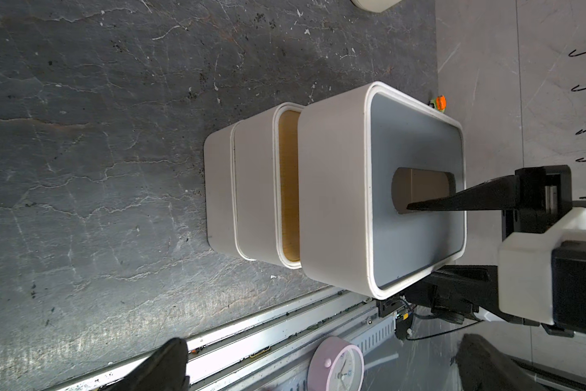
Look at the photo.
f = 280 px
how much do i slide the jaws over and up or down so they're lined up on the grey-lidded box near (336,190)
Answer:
0.7cm right; 1.6cm up
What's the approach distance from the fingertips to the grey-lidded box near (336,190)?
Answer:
approx. 8.8cm
